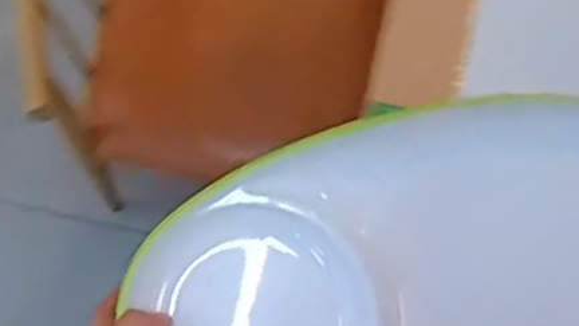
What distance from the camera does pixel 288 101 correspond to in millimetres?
1299

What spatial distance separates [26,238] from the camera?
1698mm

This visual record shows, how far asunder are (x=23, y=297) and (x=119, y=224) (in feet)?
1.030

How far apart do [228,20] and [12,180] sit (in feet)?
2.012

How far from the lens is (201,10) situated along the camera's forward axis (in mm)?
1271

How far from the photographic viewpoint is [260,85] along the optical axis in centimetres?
129.3

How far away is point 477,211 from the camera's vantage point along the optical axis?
1.914ft

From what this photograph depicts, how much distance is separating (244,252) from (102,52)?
0.700 m

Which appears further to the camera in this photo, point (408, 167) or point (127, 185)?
point (127, 185)

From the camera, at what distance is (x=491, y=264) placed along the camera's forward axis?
581 millimetres

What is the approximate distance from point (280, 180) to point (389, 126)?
0.077 meters

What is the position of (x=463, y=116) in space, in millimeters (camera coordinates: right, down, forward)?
(108, -29, 590)

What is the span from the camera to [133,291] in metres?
0.581

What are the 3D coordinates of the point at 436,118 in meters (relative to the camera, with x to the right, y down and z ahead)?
(0.092, -0.028, 0.593)

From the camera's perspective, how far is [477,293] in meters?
0.580

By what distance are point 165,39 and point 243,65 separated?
115mm

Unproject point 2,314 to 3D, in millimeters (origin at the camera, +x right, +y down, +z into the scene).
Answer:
(-572, 302, 1772)

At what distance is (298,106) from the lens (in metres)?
1.301

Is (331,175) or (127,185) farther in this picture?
(127,185)

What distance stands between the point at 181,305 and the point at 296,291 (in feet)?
0.239
